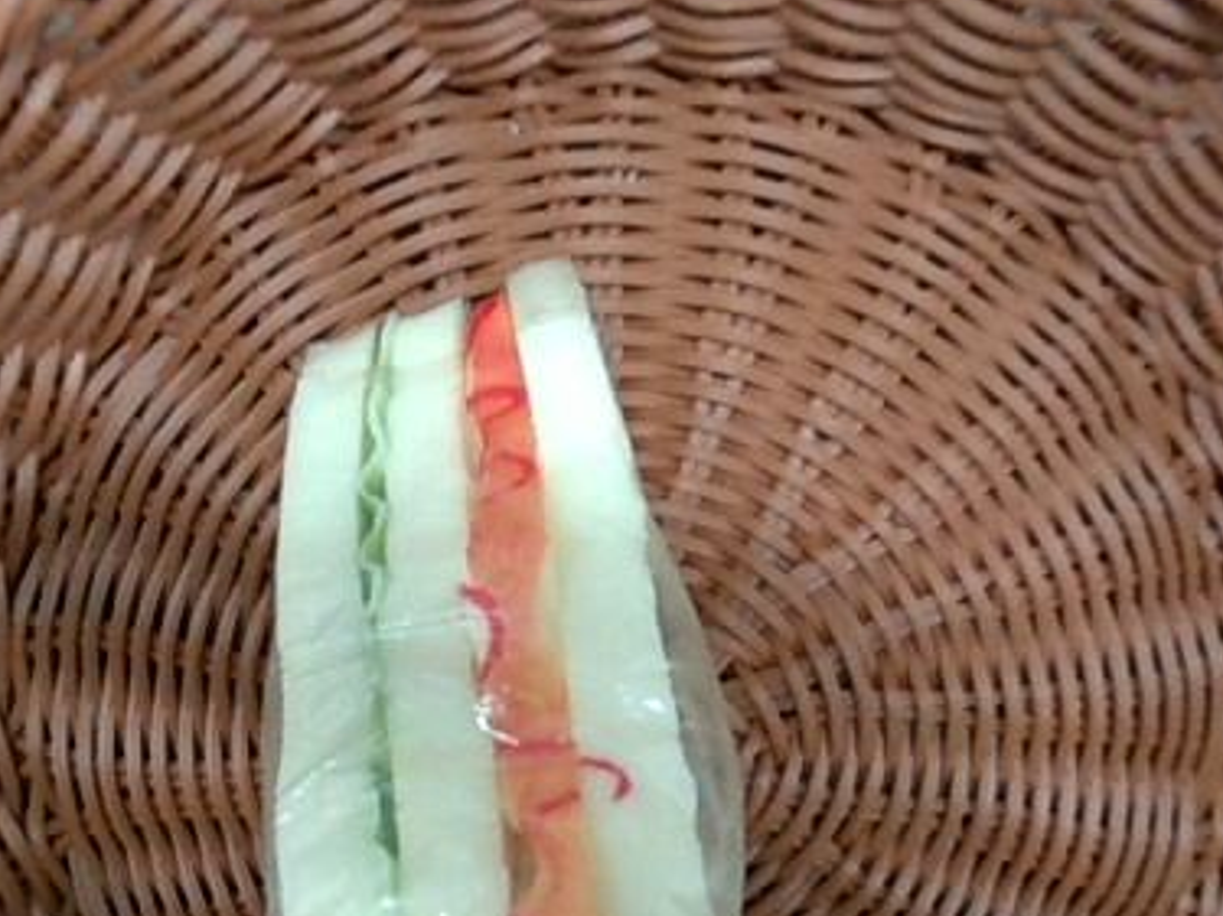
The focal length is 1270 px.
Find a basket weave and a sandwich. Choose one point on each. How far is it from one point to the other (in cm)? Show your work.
Basket weave: pixel (1120, 444), depth ≈ 21.5 cm
Sandwich: pixel (503, 871), depth ≈ 14.0 cm
Offset across the image ≈ 11.4 cm
Depth offset = 21.5 − 14.0 = 7.5 cm
Straight-line distance = √(offset across the image² + depth offset²) = √(11.4² + 7.5²) = 13.6 cm
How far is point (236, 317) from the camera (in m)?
0.21
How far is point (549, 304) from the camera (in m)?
0.18
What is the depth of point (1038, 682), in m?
0.22
